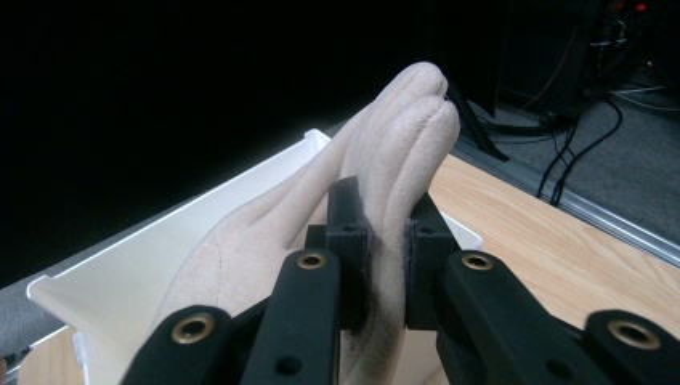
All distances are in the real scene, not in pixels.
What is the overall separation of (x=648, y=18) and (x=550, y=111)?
0.499 meters

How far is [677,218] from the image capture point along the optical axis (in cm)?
107.5

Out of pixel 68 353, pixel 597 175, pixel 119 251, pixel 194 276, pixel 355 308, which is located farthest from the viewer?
pixel 597 175

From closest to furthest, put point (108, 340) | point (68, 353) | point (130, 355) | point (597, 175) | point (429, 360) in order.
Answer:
point (429, 360) → point (108, 340) → point (130, 355) → point (68, 353) → point (597, 175)

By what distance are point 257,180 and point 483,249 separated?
0.263m

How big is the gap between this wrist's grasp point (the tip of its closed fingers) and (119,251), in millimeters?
288

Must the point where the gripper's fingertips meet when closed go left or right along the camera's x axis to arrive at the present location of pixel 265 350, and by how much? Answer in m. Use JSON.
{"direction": "left", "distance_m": 0.019}

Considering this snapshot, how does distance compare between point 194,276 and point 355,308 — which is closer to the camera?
point 355,308

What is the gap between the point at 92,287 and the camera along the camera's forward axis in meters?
0.309

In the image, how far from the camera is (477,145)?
1.436 metres

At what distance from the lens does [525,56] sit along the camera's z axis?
1.335 m

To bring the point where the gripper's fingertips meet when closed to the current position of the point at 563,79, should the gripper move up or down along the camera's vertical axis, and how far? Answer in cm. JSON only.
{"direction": "up", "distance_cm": 42.9}

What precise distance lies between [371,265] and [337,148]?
5.7 centimetres

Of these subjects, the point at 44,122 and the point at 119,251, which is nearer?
the point at 119,251

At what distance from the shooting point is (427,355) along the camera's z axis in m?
0.278

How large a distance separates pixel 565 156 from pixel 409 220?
1.541 metres

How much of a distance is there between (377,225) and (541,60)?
59.78 inches

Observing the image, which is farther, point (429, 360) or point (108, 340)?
point (108, 340)

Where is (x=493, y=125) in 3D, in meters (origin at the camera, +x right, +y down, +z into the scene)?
(0.667, -0.287, 1.509)

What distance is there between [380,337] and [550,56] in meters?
1.517

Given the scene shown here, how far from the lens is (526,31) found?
1276 mm

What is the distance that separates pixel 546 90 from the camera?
1.371m

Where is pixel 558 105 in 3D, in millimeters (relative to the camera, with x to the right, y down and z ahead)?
(872, -346, 1376)

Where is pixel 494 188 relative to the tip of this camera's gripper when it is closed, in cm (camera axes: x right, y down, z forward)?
(19.8, -1.1, 35.1)

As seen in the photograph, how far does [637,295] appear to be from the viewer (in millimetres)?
330

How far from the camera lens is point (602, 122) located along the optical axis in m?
1.456

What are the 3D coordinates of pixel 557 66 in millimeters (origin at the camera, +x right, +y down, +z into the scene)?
(808, -466, 1283)
